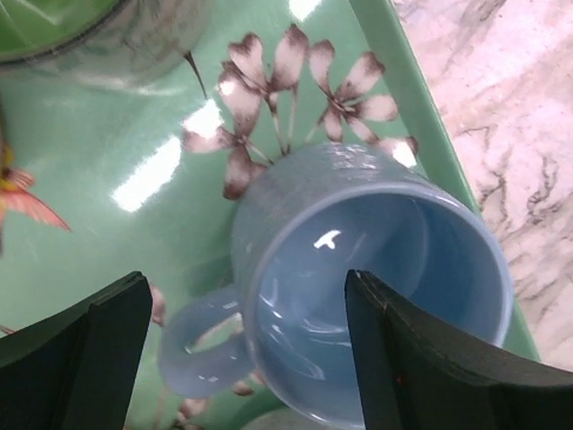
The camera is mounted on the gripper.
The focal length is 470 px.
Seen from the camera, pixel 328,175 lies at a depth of 16.0 centimeters.
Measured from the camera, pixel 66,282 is 23.2 centimeters away.
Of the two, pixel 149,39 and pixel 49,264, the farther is pixel 49,264.
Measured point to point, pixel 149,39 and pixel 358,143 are 11.8 centimeters apart.
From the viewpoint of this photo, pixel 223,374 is 17.2 centimeters away.
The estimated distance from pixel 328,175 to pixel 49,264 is 15.6 centimeters.
